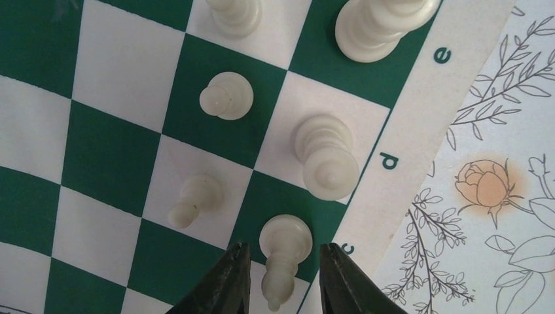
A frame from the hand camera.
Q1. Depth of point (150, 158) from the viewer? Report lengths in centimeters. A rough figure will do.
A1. 11 cm

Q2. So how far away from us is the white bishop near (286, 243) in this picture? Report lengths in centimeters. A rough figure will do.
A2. 10 cm

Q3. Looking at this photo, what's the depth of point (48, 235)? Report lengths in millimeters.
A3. 124 mm

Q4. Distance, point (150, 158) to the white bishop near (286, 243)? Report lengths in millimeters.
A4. 61 mm

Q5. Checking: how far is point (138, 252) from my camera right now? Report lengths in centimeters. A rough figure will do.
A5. 12 cm

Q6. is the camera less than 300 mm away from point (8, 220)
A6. Yep

